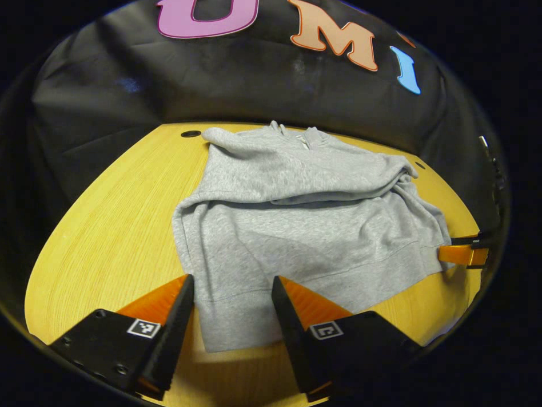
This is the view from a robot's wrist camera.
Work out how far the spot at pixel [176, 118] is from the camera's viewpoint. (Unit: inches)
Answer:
It's roughly 17.6 inches from the lens.
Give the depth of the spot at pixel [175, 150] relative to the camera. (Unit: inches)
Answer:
I'd estimate 12.5 inches.
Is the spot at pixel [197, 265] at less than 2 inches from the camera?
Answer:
No.
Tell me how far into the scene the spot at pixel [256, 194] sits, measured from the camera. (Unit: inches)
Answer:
It's roughly 8.2 inches from the lens.
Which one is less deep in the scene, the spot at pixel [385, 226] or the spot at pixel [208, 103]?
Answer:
The spot at pixel [385, 226], by the look of it.
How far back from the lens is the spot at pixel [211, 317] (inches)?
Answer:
Close to 4.2 inches.
